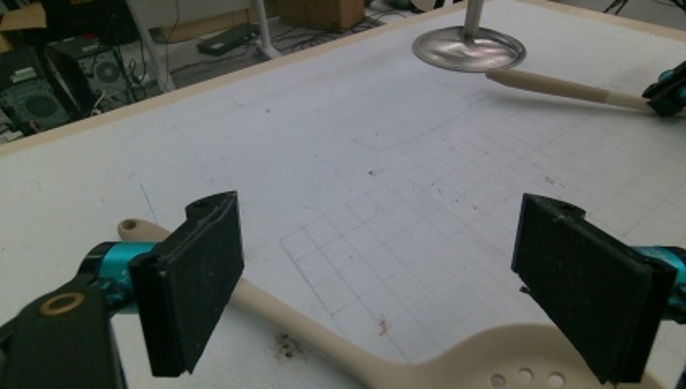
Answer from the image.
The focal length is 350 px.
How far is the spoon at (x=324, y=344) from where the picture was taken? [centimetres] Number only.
18.6
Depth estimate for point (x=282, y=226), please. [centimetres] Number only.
26.6
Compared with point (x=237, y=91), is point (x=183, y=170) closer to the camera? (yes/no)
yes
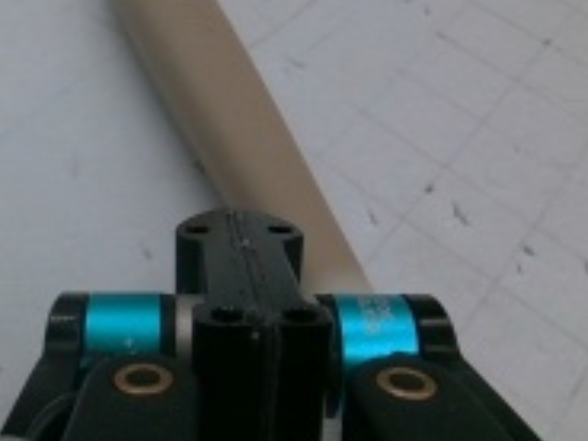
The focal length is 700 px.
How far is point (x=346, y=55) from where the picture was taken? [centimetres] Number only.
18.8
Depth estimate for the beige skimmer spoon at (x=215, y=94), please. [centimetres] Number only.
15.1
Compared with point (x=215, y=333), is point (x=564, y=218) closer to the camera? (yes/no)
no
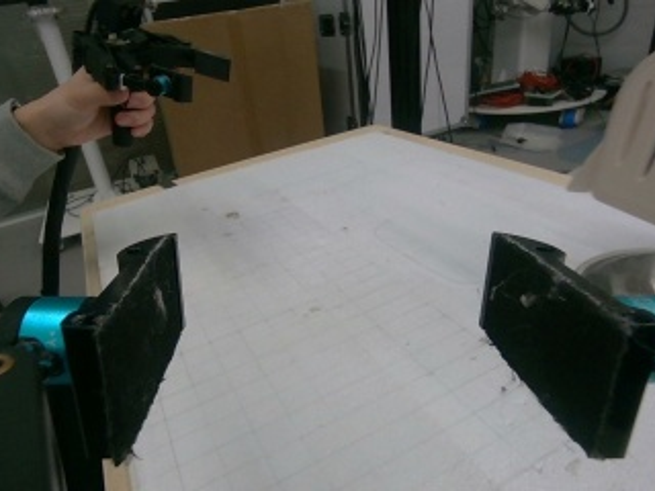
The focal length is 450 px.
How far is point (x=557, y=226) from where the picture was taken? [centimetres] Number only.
45.1
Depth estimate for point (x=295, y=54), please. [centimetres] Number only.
196.8
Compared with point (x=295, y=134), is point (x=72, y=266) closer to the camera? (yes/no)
yes
